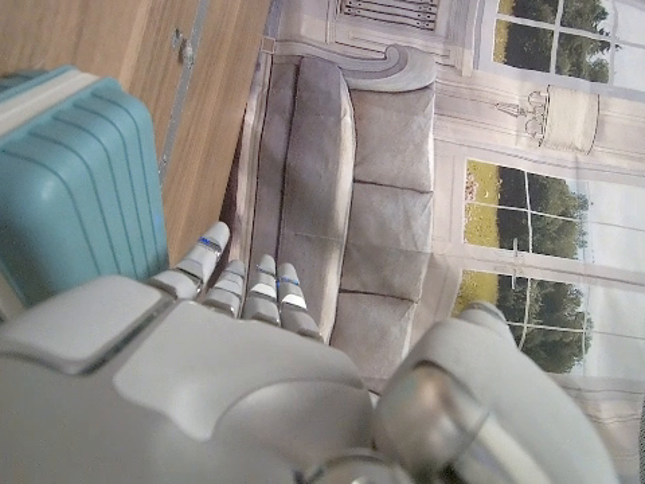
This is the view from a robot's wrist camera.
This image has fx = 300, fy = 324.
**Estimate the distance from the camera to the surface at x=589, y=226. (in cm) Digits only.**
58.4

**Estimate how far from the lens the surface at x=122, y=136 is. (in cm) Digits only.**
11.7

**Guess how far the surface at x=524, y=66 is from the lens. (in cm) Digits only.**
60.8

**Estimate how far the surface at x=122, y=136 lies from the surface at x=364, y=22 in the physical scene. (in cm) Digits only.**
60.0

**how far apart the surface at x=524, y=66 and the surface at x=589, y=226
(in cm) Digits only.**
31.4

